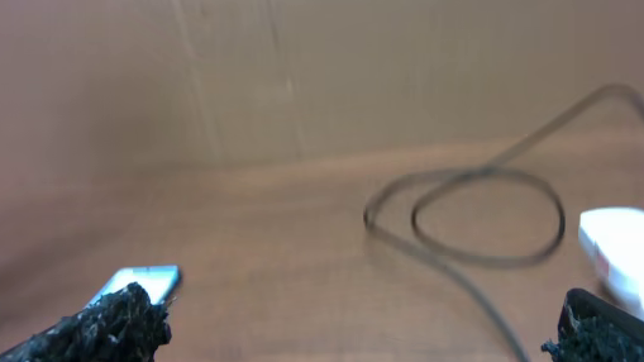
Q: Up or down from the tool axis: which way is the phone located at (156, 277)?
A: Down
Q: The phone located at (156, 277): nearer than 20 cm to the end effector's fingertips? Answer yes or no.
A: No
